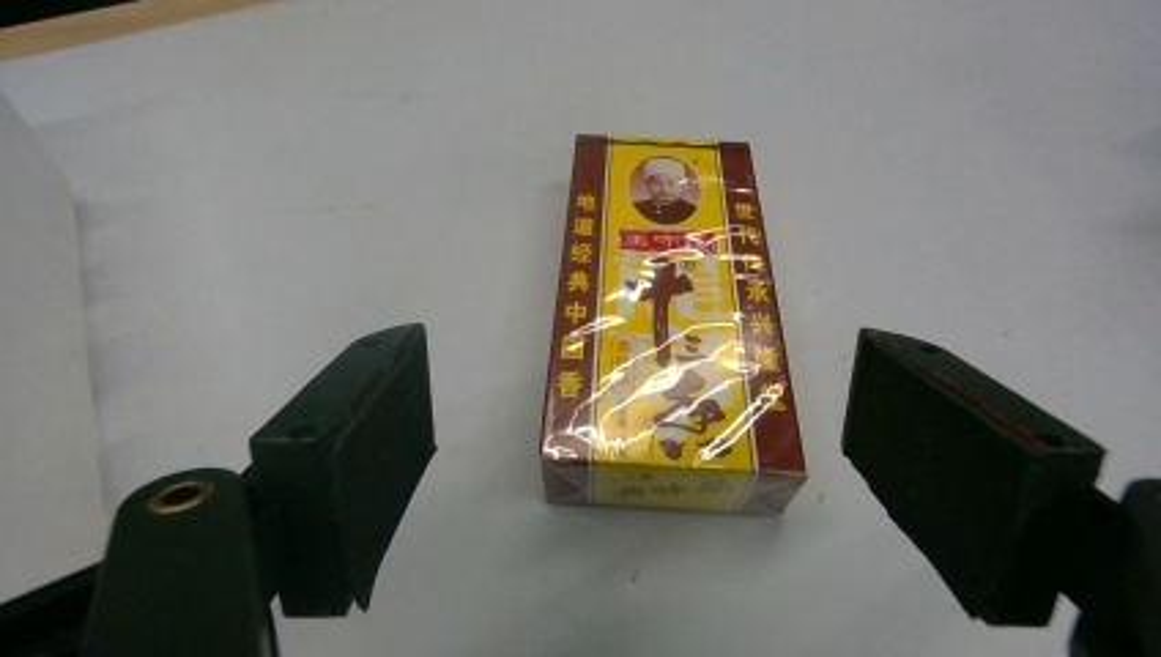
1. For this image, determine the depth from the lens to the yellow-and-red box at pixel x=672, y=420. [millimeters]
Maybe 135 mm.
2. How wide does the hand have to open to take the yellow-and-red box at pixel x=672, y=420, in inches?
That'd be about 2.3 in.
